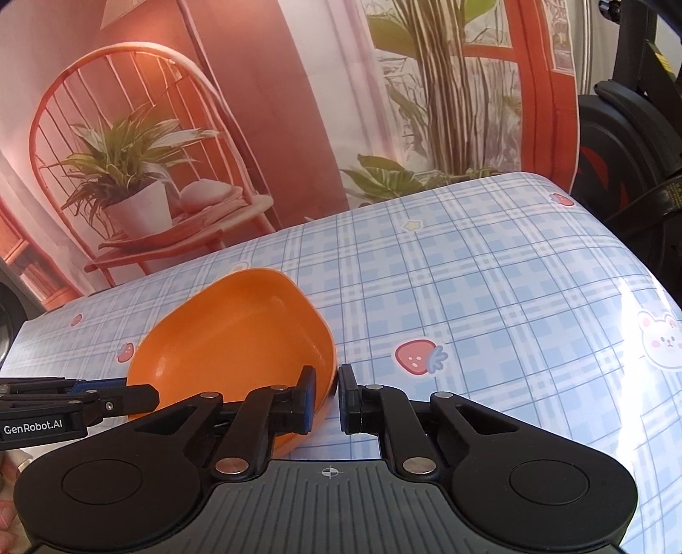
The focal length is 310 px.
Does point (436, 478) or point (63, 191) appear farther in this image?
point (63, 191)

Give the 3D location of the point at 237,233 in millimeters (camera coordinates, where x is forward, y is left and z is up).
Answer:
(525, 154, 108)

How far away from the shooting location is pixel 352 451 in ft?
0.53

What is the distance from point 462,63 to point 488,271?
314mm

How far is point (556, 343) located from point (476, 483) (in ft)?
0.53

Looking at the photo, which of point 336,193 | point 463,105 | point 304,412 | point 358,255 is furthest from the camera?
point 336,193

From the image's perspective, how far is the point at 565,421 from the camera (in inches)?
5.08

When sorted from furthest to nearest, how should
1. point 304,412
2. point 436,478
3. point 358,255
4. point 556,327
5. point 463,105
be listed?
point 463,105
point 358,255
point 556,327
point 304,412
point 436,478

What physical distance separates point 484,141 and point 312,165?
0.27 metres

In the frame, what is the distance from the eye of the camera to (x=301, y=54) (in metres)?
0.32

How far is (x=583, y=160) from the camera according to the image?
442 millimetres

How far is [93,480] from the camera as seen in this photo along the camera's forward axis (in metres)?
0.04

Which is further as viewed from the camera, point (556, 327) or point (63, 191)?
point (63, 191)

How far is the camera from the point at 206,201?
0.48 metres

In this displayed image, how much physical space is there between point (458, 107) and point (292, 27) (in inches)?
9.85

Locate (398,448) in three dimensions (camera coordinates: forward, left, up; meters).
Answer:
(0.062, -0.015, -0.033)

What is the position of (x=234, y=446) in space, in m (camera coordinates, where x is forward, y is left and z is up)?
(0.062, 0.020, -0.033)

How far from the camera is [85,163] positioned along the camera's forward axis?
387mm

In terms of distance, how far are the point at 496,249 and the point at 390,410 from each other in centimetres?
19.8

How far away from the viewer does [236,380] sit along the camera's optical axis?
0.644 ft

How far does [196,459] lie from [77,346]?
39.2 cm

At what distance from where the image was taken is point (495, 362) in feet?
0.55

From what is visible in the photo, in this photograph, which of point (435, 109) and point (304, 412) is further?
point (435, 109)
